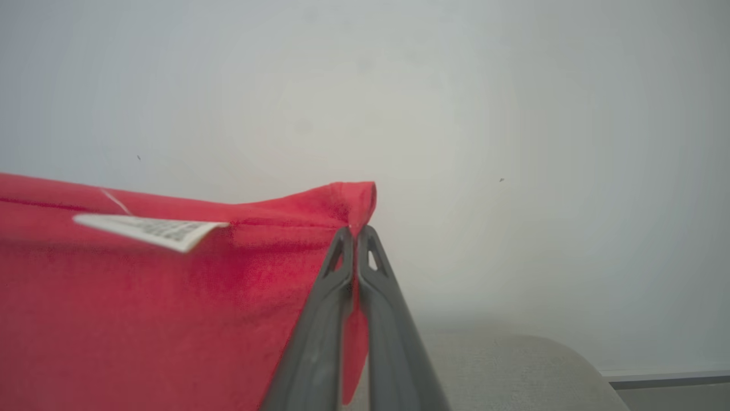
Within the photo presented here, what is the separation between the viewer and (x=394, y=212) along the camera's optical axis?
488mm

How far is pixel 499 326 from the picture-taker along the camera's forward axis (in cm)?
57.4

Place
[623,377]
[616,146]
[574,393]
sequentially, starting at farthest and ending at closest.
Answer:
[623,377], [616,146], [574,393]

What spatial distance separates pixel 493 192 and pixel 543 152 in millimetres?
96

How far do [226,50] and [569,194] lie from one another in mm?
590

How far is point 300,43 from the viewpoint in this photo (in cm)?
39.9

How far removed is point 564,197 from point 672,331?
436mm

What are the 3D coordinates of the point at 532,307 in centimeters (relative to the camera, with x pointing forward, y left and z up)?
(55.5, -33.3, -16.4)

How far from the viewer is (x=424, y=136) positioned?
0.440 meters

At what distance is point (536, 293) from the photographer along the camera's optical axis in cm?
54.1

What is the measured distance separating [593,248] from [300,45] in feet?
1.973

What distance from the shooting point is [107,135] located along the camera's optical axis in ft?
1.487

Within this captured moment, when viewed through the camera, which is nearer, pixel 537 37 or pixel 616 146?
pixel 537 37

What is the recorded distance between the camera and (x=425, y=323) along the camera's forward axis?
578mm

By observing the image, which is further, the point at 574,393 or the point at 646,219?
the point at 646,219

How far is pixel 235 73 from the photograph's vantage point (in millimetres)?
417

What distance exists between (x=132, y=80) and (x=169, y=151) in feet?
0.376

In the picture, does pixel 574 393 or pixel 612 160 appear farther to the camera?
pixel 612 160

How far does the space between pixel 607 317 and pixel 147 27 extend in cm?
96.3

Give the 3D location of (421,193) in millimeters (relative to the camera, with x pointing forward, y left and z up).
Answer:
(474, -94, 56)

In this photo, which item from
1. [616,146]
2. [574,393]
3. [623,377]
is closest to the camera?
[574,393]

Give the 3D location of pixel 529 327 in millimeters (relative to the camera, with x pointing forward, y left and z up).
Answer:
(573, -339, -210)

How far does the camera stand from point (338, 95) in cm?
42.3
